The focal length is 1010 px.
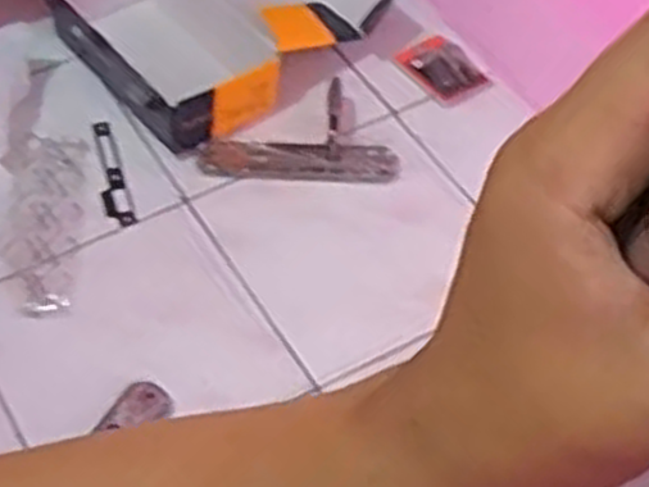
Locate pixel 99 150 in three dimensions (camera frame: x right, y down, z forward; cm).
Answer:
(-28.9, -12.0, 129.0)

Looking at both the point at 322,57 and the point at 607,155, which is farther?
the point at 322,57

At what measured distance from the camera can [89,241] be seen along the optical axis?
3.915 ft

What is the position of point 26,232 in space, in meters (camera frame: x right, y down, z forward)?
(-0.354, -0.014, 1.179)

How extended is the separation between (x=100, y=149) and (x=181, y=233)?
18.1cm

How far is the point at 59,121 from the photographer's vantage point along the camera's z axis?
130.0 cm

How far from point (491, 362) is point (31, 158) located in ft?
3.634

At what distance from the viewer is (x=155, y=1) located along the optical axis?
1421 millimetres

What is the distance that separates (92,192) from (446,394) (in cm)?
105.4

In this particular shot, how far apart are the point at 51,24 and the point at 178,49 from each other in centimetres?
18.2

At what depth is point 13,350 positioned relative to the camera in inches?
44.55

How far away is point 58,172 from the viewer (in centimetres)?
124.9

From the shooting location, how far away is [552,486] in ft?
0.785

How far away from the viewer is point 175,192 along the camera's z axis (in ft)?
4.107

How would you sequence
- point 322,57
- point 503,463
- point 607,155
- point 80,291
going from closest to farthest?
1. point 607,155
2. point 503,463
3. point 80,291
4. point 322,57

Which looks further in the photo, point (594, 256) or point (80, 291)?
point (80, 291)

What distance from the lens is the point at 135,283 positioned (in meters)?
1.172

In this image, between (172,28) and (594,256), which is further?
(172,28)

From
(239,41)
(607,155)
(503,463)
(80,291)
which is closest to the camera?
(607,155)

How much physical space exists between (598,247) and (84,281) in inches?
39.20

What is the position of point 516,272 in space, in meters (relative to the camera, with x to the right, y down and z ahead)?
(0.041, 0.006, 0.221)

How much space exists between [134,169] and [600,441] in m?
1.108

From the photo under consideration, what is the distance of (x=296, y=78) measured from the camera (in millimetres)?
1310
